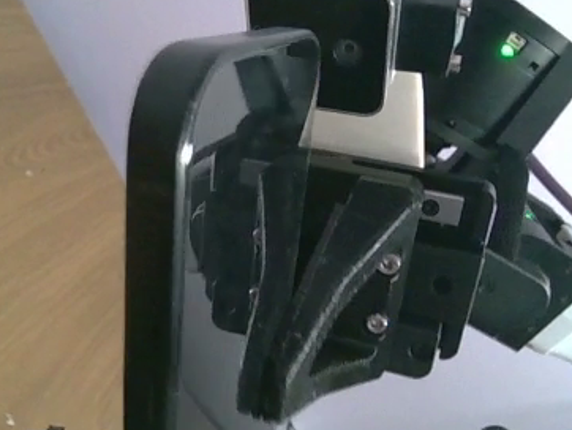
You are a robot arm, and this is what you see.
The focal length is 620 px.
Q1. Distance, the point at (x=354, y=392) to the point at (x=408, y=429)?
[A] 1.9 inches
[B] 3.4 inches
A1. [B]

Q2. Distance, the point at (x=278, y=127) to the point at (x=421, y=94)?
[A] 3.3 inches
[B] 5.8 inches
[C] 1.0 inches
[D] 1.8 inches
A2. [A]

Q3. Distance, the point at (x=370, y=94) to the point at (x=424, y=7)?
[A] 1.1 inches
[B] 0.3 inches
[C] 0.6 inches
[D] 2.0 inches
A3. [A]

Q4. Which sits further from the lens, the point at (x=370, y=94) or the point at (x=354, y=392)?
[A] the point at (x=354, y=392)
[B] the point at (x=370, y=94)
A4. [A]

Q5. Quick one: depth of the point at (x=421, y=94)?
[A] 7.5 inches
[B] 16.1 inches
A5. [A]

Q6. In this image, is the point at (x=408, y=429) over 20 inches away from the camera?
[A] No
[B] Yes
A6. [B]

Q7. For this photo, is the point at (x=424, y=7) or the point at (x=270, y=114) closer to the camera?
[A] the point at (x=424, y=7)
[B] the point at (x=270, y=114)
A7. [B]

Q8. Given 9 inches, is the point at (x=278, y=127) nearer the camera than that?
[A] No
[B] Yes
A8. [B]

